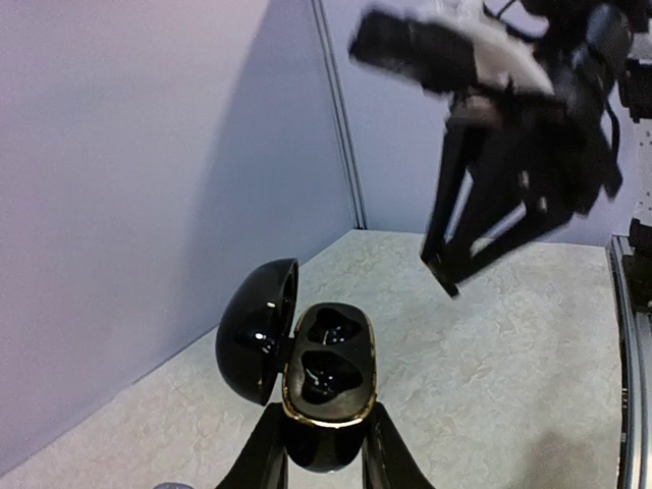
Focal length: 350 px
Depth of pixel (180, 133) from the viewer? (in cm) Number only. Answer: 60.4
Distance of pixel (262, 143) from the lens? (in cm) Number only. Answer: 76.5
Range to pixel (364, 170)? (in cm) Number only. Answer: 101.7
Find the distance between pixel (483, 282) and the camera. (in cm) Number only. Answer: 61.9
From the camera, how far is pixel (58, 451)? (in cm) Number only. Answer: 37.3
